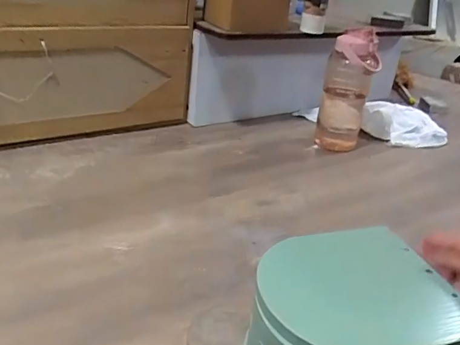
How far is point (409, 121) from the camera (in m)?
1.128
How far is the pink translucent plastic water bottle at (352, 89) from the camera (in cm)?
104.2
